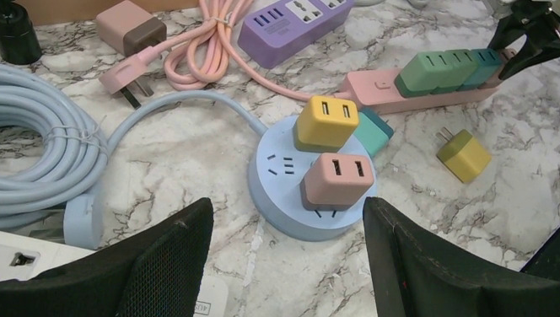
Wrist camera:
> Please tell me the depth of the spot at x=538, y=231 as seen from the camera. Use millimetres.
383 mm
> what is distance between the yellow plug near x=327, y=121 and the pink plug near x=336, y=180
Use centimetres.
5.1 cm
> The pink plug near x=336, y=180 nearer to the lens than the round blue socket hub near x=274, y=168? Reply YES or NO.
YES
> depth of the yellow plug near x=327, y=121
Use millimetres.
275 mm
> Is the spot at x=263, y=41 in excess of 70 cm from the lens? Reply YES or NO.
NO
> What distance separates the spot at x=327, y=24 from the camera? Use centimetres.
42.1 cm
